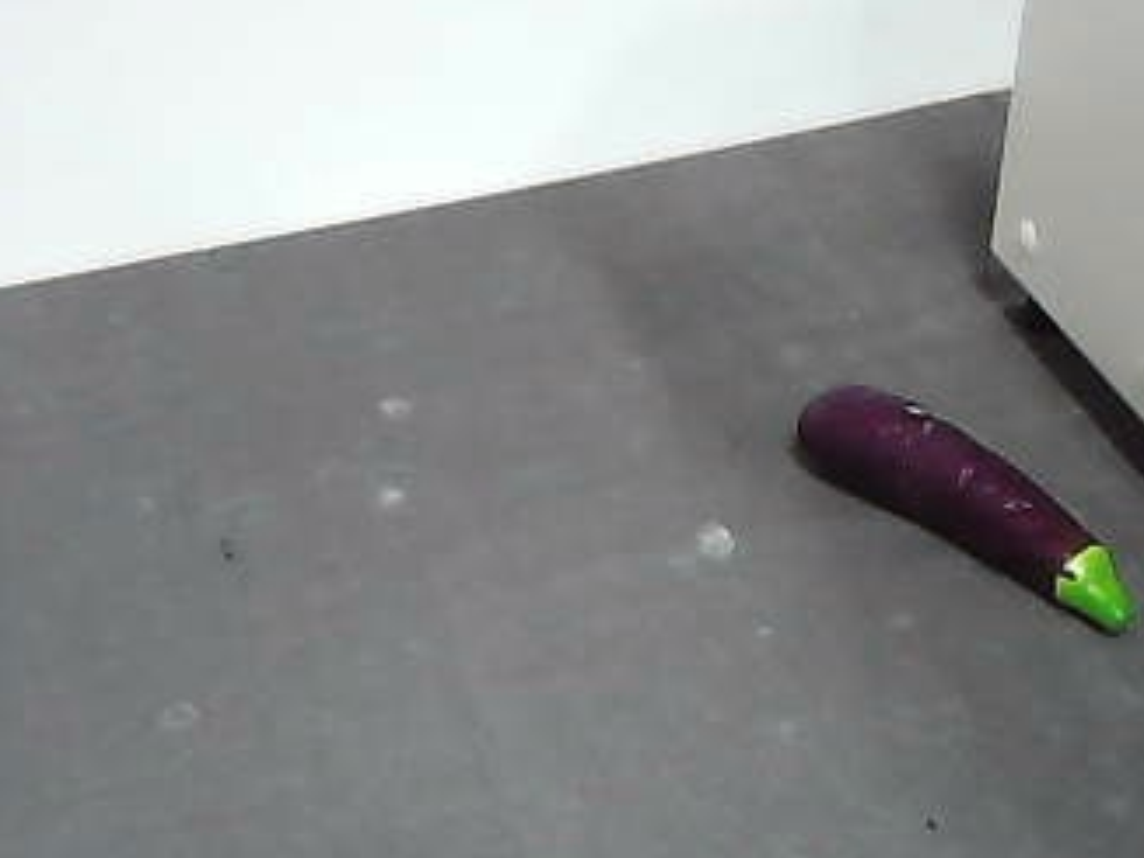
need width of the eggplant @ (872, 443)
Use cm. I'd put it at 3.7 cm.
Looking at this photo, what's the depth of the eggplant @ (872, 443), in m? 0.657 m, roughly.
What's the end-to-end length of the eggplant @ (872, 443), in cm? Roughly 15.0 cm.
